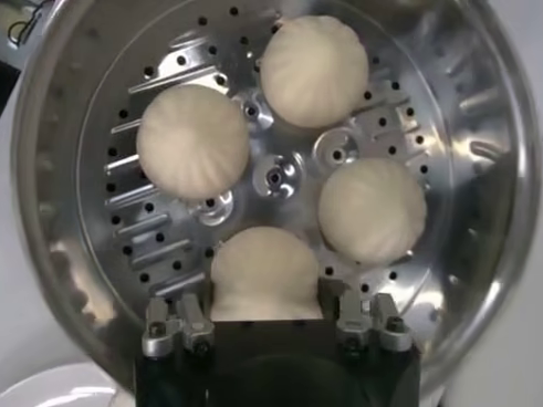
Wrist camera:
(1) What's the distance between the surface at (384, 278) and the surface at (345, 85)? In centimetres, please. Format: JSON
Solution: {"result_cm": 14}
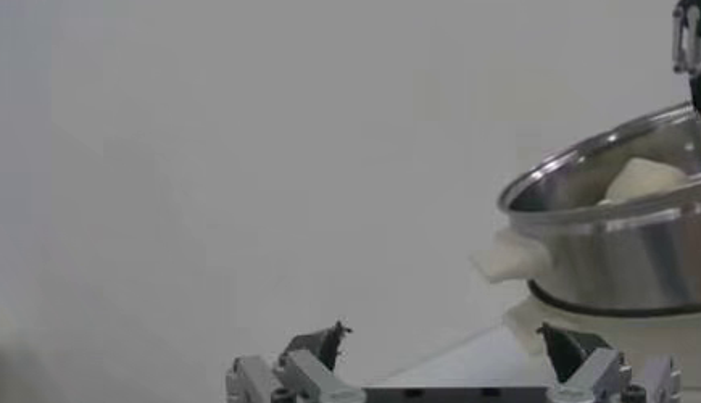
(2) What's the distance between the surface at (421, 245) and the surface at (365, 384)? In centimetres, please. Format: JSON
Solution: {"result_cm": 21}
